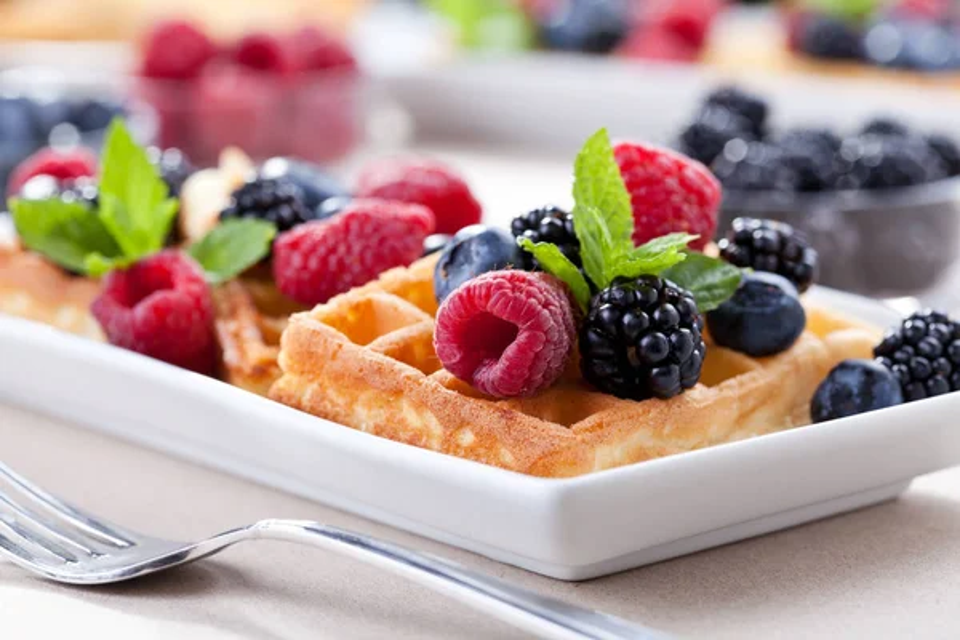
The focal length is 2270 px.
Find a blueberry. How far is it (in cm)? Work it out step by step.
Location: (759, 316)
Opposite edges: (711, 335), (799, 300)
Size in pixels = sqrt((799 - 711)**2 + (335 - 300)**2) = 95 px
Physical size ~ 1.7 cm
Depth = focal length * physical size / size in pixels = 2270 * 1.7 / 95 = 40.6 cm
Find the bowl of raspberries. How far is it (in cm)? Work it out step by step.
Location: (253, 92)
Opposite edges: (136, 77), (365, 106)
Size in pixels = sqrt((365 - 136)**2 + (106 - 77)**2) = 231 px
Physical size ~ 7.0 cm
Depth = focal length * physical size / size in pixels = 2270 * 7.0 / 231 = 68.8 cm
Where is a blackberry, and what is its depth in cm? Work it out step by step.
Location: (642, 340)
Opposite edges: (581, 352), (701, 327)
Size in pixels = sqrt((701 - 581)**2 + (352 - 327)**2) = 123 px
Physical size ~ 2.1 cm
Depth = focal length * physical size / size in pixels = 2270 * 2.1 / 123 = 38.8 cm
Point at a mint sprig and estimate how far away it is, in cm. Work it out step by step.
Location: (132, 221)
Opposite edges: (10, 205), (272, 237)
Size in pixels = sqrt((272 - 10)**2 + (237 - 205)**2) = 264 px
Physical size ~ 5.4 cm
Depth = focal length * physical size / size in pixels = 2270 * 5.4 / 264 = 46.4 cm
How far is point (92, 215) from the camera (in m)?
0.463
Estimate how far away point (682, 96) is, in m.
0.757
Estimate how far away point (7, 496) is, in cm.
39.7
